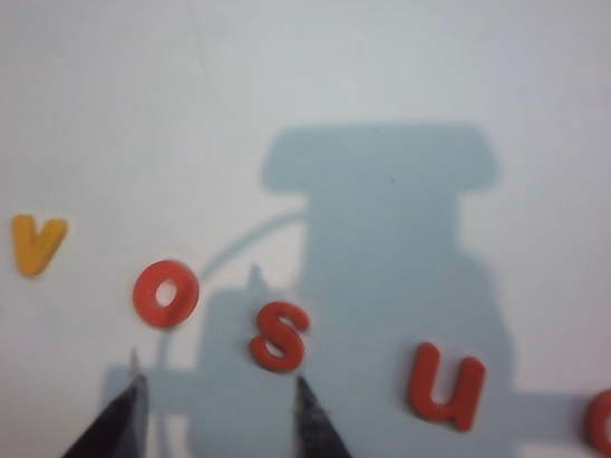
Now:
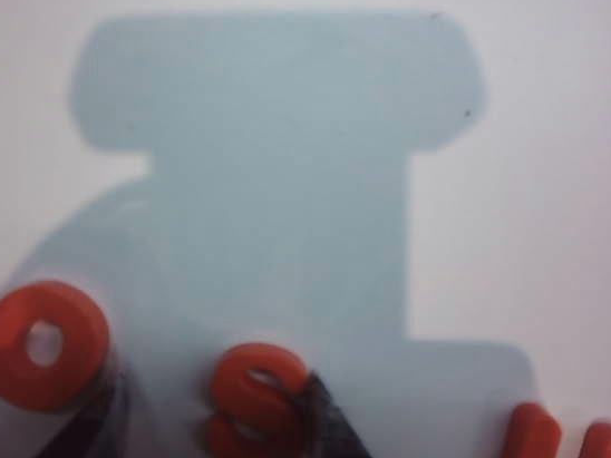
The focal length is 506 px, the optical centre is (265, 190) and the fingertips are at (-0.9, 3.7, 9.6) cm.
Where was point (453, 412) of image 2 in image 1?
[385, 345]
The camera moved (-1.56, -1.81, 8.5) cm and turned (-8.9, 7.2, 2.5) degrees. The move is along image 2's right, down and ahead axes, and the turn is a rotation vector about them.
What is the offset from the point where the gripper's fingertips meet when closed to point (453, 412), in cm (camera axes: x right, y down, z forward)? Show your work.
Same point in image 1: (385, 345)
Lens distortion: small
Corrected for the turn = (385, 345) rotated by (8.9, -7.2, -2.5) degrees = (321, 256)
Disparity in y = 256 - 412 = -156 px
Pixels from centre = 256 - 190 = 66 px
Depth = (focal length * move down - pixels from centre * move ahead) / disparity = (506 * (-1.81) - 66 * 8.5) / (-156) = (-915.86 - 561) / (-156) = -1476.86 / (-156) = 9.5 cm
Right of the camera = (x - centre x) * depth / focal length = (453 - 265) * 9.5 / 506 = 3.5 cm
Down from the camera = (y - centre y) * depth / focal length = (412 - 190) * 9.5 / 506 = 4.2 cm
From the fingertips = (right, down, depth) - fingertips = (3.5, 4.2, 9.5) - (-0.9, 3.7, 9.6) = (4.4, 0.5, -0.1) cm
Between the fingers? maybe
